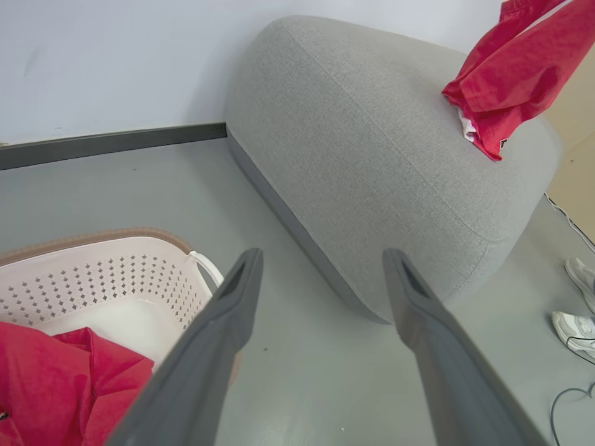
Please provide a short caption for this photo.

Gripper near a basket and sofa

Need the farther of the spot at pixel [270, 78] and the red clothing seen at [56, 378] from the camera.

Between the spot at pixel [270, 78] and the red clothing seen at [56, 378], the more distant from the lens is the spot at pixel [270, 78].

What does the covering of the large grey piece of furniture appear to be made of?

Woven fabric upholstery

Which is the closer of the two, the spot at pixel [127, 392] or the spot at pixel [130, 317]?

In the comparison between the spot at pixel [127, 392] and the spot at pixel [130, 317], the closer to the camera is the spot at pixel [127, 392].

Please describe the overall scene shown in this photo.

A gripper with two dark fingers is positioned above a grey floor, facing a grey upholstered seat placed against a pale wall. A white perforated basket containing red fabric is at the lower left, and more red fabric lies on the seat. Part of a person's white shoes and some cables are visible at the right edge.

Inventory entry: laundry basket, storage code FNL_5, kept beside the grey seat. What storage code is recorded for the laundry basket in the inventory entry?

FNL_5

How far are the spot at pixel [7, 44] and the red clothing seen at [56, 378] from each other?

A string stretched from the spot at pixel [7, 44] to the red clothing seen at [56, 378] would measure 39.7 cm.

